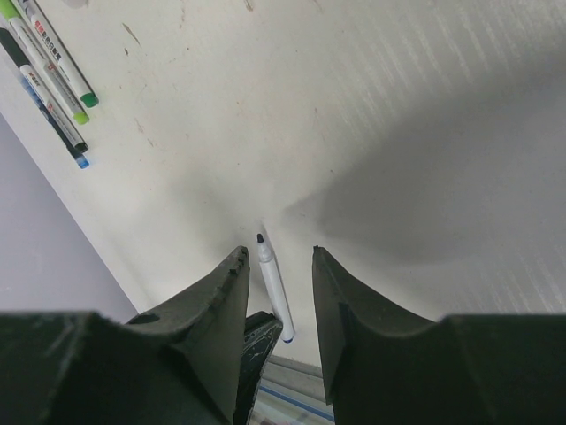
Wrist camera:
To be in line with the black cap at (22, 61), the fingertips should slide 26 centimetres left.
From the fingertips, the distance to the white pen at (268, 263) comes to 5 centimetres.
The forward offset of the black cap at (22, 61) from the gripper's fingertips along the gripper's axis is 25 centimetres.
